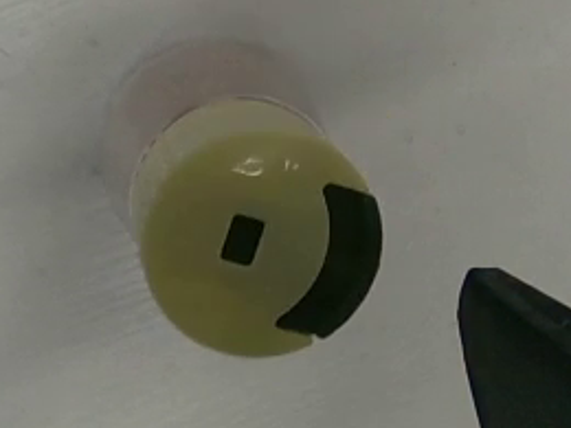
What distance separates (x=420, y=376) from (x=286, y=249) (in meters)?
0.152

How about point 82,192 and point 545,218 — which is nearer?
point 82,192

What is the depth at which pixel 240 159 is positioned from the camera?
0.512 feet

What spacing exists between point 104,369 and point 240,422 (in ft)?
0.163

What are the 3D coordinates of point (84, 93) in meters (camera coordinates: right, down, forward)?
(-0.060, -0.036, 0.250)

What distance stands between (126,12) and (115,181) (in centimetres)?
5.1

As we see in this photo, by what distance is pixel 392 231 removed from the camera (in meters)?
0.282

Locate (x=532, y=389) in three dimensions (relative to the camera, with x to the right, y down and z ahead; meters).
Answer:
(0.033, 0.023, 0.117)

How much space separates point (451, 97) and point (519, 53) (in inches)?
1.02

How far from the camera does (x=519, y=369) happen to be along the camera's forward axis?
12.2 centimetres

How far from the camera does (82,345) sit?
271 millimetres

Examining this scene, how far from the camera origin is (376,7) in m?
0.262

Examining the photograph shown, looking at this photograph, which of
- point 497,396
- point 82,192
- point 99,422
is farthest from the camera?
point 99,422

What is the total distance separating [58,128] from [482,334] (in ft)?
0.510

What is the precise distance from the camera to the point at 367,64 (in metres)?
0.266

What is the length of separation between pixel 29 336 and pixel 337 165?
5.76 inches

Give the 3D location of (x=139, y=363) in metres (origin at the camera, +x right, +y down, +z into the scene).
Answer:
(-0.047, 0.048, 0.277)

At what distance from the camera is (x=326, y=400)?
0.963 ft

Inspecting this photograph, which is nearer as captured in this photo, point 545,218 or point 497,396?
point 497,396

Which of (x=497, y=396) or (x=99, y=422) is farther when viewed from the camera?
(x=99, y=422)

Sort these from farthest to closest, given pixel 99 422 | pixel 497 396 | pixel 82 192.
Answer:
1. pixel 99 422
2. pixel 82 192
3. pixel 497 396

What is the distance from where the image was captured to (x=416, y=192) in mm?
280

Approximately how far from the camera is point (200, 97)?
0.257 m
